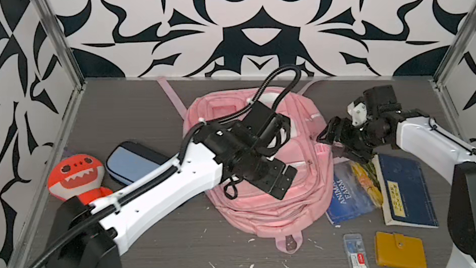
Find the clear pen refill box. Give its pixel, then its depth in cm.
(357, 259), 85.5 cm
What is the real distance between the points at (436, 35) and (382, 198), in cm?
55.4
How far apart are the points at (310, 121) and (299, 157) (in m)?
0.155
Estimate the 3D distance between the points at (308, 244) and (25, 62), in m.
0.856
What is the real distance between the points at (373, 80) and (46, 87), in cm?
102.4
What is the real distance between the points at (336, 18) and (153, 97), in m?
0.613
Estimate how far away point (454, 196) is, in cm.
54.1
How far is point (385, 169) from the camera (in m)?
0.983
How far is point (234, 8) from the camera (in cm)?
109.6
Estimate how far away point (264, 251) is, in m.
0.882
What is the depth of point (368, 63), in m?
1.258
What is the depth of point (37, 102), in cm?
106.0
